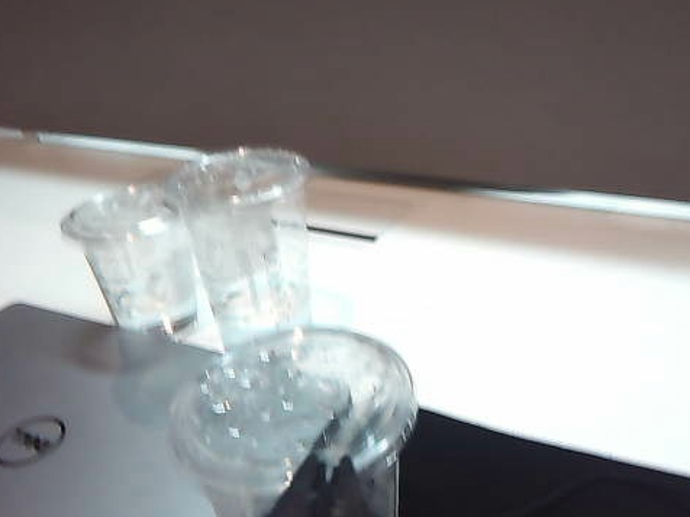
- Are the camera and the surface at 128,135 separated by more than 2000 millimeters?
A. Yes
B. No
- B. No
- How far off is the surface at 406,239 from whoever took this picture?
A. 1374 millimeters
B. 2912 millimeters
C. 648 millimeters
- C. 648 millimeters
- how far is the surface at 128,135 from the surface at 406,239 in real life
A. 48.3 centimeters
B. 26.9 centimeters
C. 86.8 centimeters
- A. 48.3 centimeters
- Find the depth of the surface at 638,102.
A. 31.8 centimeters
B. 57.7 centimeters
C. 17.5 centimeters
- B. 57.7 centimeters
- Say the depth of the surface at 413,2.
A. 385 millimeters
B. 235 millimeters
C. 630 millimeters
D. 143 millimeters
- C. 630 millimeters
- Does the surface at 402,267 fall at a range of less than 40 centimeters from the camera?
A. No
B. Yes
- A. No
